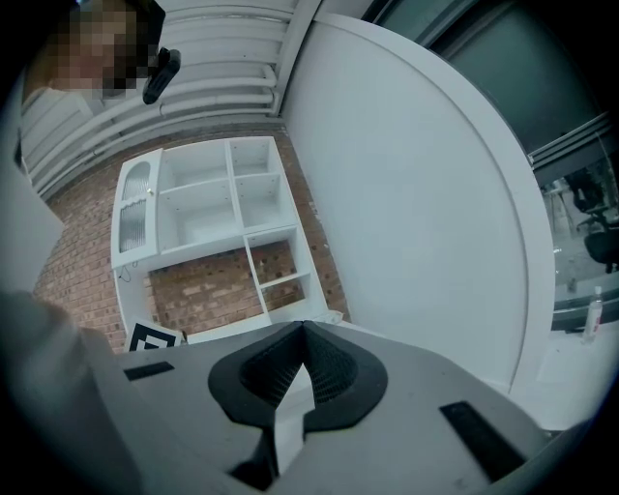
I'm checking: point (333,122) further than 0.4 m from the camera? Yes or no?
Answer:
yes
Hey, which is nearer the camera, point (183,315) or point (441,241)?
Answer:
Point (441,241) is in front.
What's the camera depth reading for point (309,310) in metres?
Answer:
Its depth is about 0.853 m.
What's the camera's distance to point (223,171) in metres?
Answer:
Roughly 0.890 m.
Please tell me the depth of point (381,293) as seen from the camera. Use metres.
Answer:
Depth: 0.754 m.
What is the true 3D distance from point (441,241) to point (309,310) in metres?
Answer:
Close to 0.763 m.
